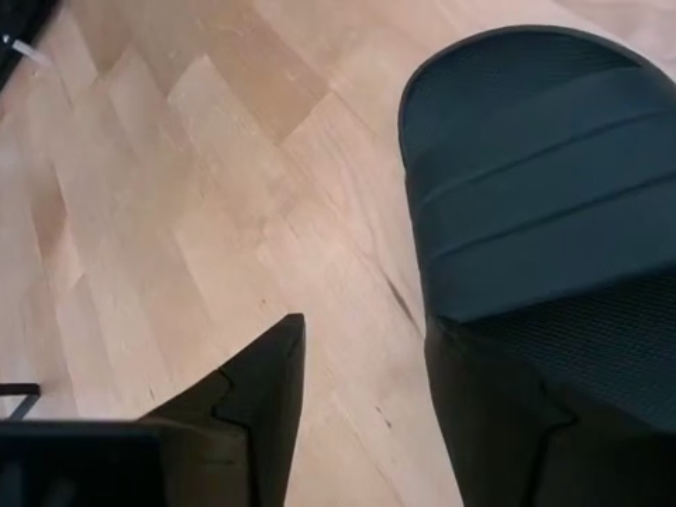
Prompt: How far away does the spot at pixel [358, 104] sit from the point where this was shot, in inches?
Response: approximately 9.7 inches

Prompt: How far away does the spot at pixel [79, 379] sit from the point where this was shot, in inches?
Response: approximately 12.8 inches

Prompt: How far away does the spot at pixel [462, 254] sit from the point where this was shot, in inches?
Response: approximately 5.4 inches

Prompt: How far away does the spot at pixel [592, 465] sit from the point where this was shot, in inches?
Response: approximately 2.0 inches

Prompt: How far away does the spot at pixel [518, 335] sit from the point where this was shot, in inches?
Response: approximately 5.7 inches

Prompt: How far away does the spot at pixel [469, 457] sit from the point where this was shot, in inches?
Response: approximately 3.2 inches

Prompt: Tell me if the spot at pixel [100, 262] is nearer to the camera than 5.6 inches.
Response: no

Prompt: how far apart the spot at pixel [100, 262] and the spot at pixel [592, 465]
I need it in inches.
Response: approximately 14.4 inches

